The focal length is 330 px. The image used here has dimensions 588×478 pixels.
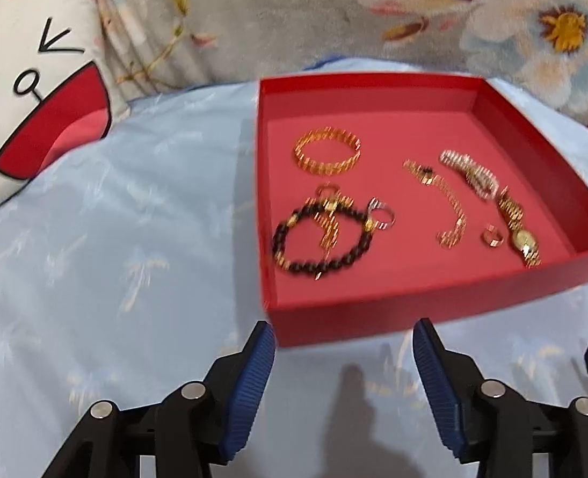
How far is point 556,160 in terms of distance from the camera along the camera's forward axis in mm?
206

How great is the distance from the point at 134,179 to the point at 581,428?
1.111 feet

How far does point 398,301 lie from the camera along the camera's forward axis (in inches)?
5.60

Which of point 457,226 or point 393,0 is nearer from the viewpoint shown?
point 457,226

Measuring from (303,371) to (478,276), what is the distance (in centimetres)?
10.0

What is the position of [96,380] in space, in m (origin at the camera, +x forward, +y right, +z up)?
(0.155, -0.119, -0.081)

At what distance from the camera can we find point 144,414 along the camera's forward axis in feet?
0.249

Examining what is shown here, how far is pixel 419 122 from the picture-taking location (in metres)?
0.312

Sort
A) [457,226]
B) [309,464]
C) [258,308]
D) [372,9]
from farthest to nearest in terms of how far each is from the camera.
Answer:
[372,9] > [457,226] > [258,308] > [309,464]

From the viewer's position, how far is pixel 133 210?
0.263m

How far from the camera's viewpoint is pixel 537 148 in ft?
0.752

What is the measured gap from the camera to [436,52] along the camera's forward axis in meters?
0.326

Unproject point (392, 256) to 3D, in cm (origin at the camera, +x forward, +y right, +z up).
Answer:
(21.0, 6.4, -1.2)

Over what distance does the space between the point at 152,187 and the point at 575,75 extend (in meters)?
0.503

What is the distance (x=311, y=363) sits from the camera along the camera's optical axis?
165 millimetres

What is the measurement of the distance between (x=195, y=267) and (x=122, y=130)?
0.238m

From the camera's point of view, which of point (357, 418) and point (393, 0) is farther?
point (393, 0)

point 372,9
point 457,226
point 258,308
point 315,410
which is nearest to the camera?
point 315,410

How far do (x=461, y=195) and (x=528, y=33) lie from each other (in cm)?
24.3

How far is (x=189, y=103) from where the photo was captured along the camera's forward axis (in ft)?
1.247

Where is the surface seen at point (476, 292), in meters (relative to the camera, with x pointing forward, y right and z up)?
(0.148, 0.092, -0.028)

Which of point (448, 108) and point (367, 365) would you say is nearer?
point (367, 365)

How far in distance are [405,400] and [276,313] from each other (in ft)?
0.260
